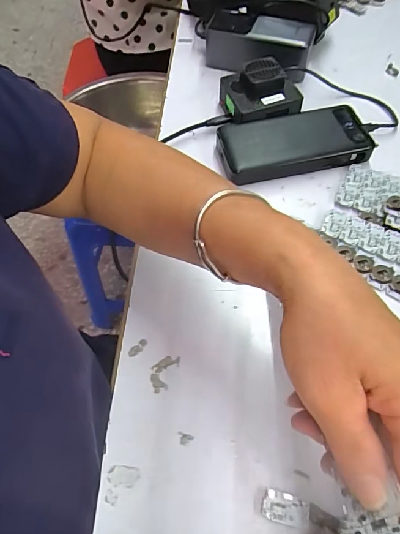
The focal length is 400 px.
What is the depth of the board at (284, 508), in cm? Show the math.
Edge pixels: (261, 502), (309, 516)
Actual size ≈ 3.3 cm
Size in the image = √((309 − 261)² + (516 − 502)²) = 50 px
Distance = focal length × actual size / size in the image = 400 × 3.3 / 50 = 26.4 cm
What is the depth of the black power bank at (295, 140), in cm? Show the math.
Edge pixels: (219, 157), (366, 130)
Actual size ≈ 16.1 cm
Size in the image = √((366 − 219)² + (157 − 130)²) = 149 px
Distance = focal length × actual size / size in the image = 400 × 16.1 / 149 = 43.2 cm
